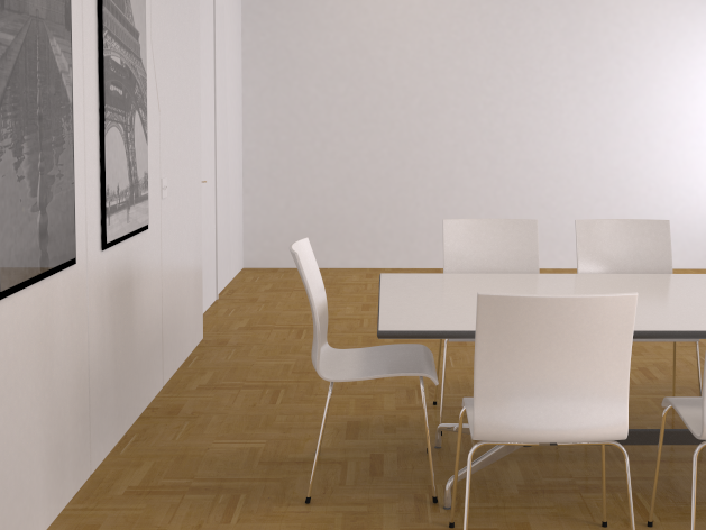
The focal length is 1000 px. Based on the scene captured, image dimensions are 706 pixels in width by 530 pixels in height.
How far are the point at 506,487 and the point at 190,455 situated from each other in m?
1.35

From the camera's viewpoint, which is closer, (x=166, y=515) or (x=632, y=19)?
(x=166, y=515)

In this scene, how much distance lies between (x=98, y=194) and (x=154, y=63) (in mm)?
1175

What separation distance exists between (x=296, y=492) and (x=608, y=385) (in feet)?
4.68

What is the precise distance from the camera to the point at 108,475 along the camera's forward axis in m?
4.11

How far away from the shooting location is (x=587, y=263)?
16.0 feet

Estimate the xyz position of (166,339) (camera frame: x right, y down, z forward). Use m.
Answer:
(-1.00, 0.40, 5.46)

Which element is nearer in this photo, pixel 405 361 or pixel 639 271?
pixel 405 361

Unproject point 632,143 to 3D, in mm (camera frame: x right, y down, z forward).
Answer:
(2621, -1138, 9150)

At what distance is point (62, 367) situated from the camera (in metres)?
3.73

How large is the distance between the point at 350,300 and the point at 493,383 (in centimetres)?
481

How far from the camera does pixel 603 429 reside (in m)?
3.02

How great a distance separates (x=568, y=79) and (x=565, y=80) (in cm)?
3

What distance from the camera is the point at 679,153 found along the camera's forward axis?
9.15 metres

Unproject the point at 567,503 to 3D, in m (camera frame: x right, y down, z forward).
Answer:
(0.80, 0.89, 3.75)

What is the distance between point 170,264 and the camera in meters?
5.50

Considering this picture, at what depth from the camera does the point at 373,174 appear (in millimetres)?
9272

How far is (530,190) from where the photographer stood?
9.25 m

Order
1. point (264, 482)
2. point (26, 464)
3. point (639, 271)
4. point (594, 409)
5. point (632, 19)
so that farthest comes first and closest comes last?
point (632, 19) > point (639, 271) > point (264, 482) > point (26, 464) > point (594, 409)

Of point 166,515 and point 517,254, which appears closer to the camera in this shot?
point 166,515

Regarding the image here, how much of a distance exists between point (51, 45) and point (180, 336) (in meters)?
2.63

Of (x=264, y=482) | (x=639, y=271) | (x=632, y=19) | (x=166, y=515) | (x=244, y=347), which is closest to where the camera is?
(x=166, y=515)

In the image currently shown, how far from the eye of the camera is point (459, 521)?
3.61 meters
